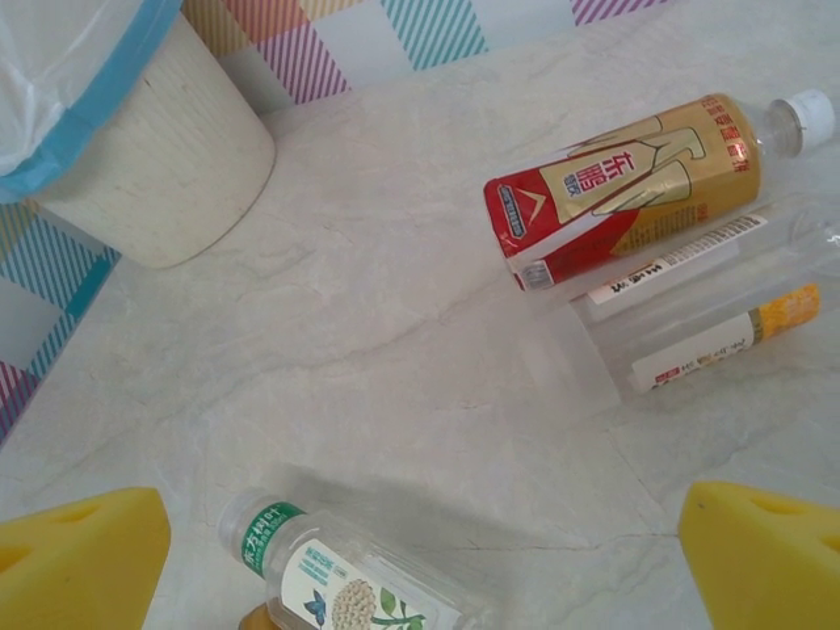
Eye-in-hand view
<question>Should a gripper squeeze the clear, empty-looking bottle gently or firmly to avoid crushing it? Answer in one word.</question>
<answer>Gently</answer>
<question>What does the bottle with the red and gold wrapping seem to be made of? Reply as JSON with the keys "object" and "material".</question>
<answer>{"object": "bottle with red and gold wrapping", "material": "plastic"}</answer>
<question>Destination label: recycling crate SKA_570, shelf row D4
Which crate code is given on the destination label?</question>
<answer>SKA_570</answer>
<question>What distance along the pointing axis separates the jaws from the white-label bottle at (341,583)? (in inches) Just the number.</question>
<answer>3.4</answer>
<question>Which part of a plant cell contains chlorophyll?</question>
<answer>The chloroplast</answer>
<question>Operator question: how far should I jog the arm left/right and up/down to center on the red-and-gold bottle at (631,184)? (in inches)</question>
<answer>right: 4.5, up: 0.6</answer>
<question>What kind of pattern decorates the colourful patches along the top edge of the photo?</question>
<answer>They are filled with diagonal stripes.</answer>
